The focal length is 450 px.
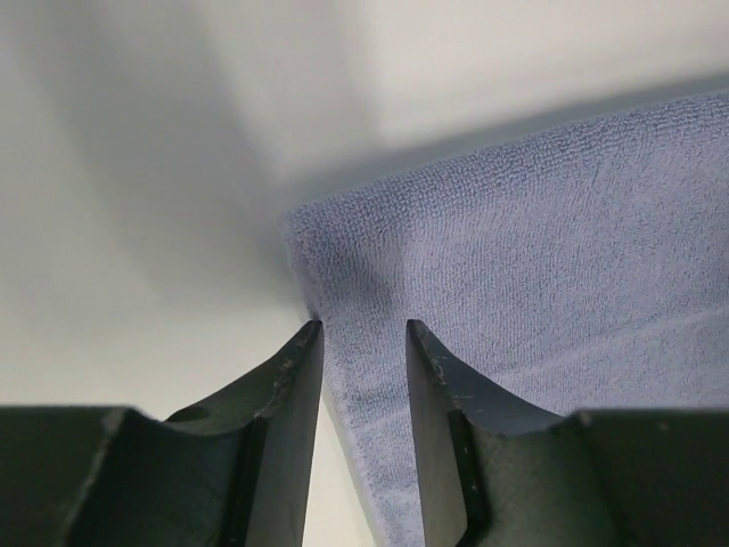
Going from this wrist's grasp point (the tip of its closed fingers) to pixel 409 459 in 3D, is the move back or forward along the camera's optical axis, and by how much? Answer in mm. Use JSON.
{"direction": "forward", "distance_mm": 53}

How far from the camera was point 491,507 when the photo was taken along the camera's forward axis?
0.06 m

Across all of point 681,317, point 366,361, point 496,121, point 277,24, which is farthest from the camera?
point 681,317

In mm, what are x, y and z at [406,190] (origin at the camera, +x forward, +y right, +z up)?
(143, 10, 26)

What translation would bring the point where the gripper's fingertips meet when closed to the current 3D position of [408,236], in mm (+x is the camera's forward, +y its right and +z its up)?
(1, 14, 30)

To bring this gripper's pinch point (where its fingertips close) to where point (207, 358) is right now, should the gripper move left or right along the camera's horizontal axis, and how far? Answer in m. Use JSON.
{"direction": "left", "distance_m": 0.057}

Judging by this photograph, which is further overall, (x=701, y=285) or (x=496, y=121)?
(x=701, y=285)

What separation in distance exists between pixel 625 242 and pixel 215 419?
0.16 meters

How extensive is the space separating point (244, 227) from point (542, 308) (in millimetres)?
119

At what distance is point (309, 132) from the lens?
5.12 inches

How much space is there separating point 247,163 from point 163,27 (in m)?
0.04

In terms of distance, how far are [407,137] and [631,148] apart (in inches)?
3.12

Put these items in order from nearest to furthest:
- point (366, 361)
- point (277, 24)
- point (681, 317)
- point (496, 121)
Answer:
1. point (277, 24)
2. point (496, 121)
3. point (366, 361)
4. point (681, 317)

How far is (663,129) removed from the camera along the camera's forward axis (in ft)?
0.50

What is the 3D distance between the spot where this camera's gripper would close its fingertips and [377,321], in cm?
1.6

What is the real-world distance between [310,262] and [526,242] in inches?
3.07

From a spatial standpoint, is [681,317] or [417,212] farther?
[681,317]

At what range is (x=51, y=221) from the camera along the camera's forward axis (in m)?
0.12

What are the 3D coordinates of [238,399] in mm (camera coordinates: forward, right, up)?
(81, -25, -23)

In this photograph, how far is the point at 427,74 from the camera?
0.13 metres

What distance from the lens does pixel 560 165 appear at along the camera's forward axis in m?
0.15

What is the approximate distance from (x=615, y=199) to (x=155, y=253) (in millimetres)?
158

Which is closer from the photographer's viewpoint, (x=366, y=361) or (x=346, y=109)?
(x=346, y=109)

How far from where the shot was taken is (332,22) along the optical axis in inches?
4.65

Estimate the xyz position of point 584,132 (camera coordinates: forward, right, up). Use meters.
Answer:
(0.147, 0.070, 0.047)

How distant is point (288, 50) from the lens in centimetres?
11.9

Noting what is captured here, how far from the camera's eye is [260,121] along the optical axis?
0.13 meters
